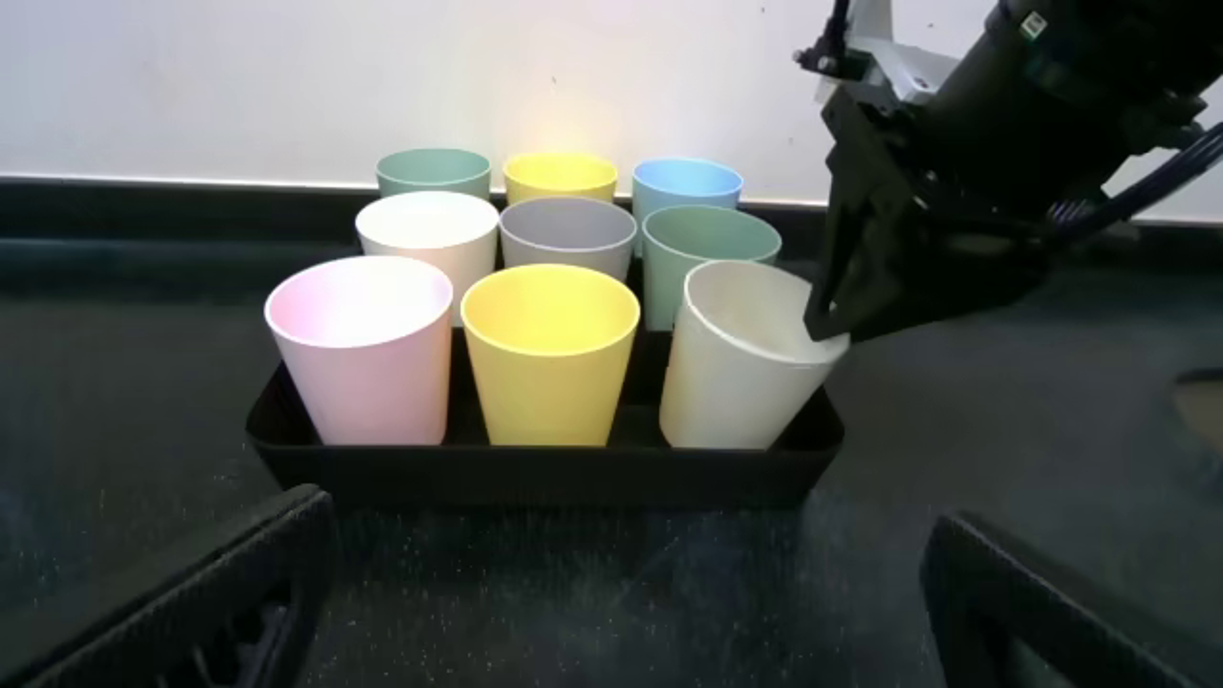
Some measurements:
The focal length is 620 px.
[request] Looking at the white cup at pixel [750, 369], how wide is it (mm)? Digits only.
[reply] 63
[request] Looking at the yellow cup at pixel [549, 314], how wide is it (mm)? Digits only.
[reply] 65
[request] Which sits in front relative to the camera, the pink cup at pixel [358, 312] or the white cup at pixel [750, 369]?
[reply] white cup
